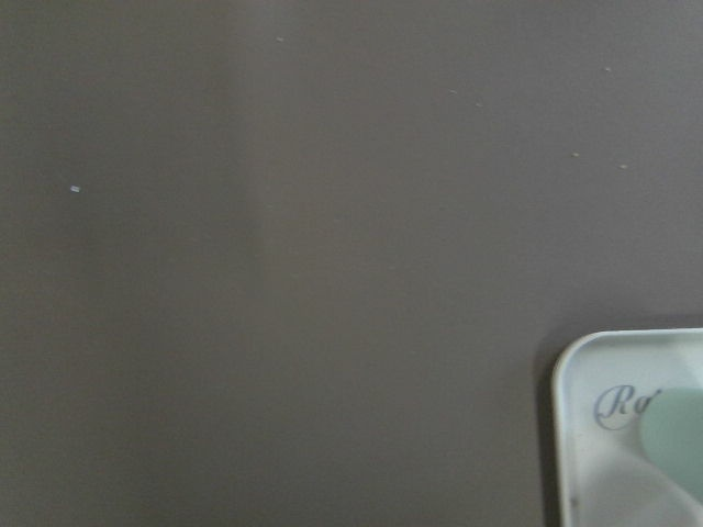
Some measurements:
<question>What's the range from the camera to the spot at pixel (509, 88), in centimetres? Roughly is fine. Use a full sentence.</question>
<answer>The spot at pixel (509, 88) sits 32 cm from the camera.</answer>
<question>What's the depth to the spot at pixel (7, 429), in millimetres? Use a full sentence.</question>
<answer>Measured from the camera, the spot at pixel (7, 429) is 300 mm away.</answer>
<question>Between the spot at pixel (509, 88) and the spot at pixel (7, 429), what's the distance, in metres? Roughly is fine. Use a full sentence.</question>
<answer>The spot at pixel (509, 88) and the spot at pixel (7, 429) are 0.37 m apart.</answer>
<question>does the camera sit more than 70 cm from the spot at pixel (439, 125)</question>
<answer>No.</answer>
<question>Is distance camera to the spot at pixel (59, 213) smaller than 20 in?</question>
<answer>Yes.</answer>
